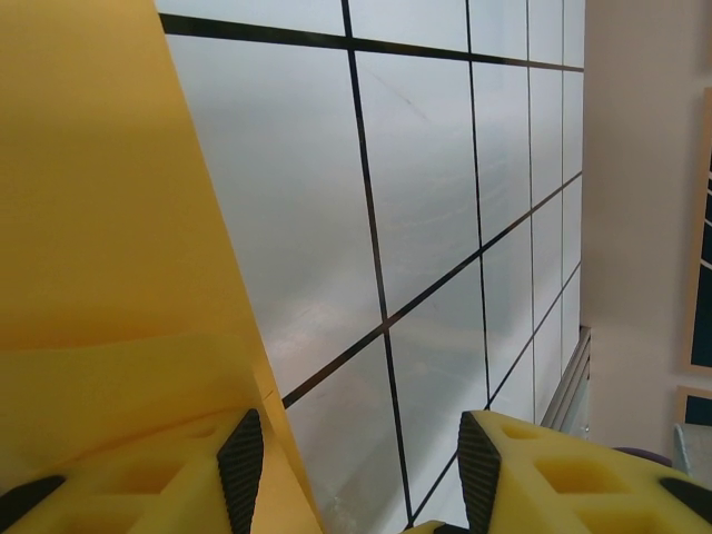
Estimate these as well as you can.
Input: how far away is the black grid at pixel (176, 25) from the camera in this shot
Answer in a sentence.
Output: That's 9.4 centimeters.
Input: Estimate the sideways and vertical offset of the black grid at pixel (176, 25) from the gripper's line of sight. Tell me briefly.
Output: Roughly 4.0 centimeters to the left and 7.8 centimeters up.
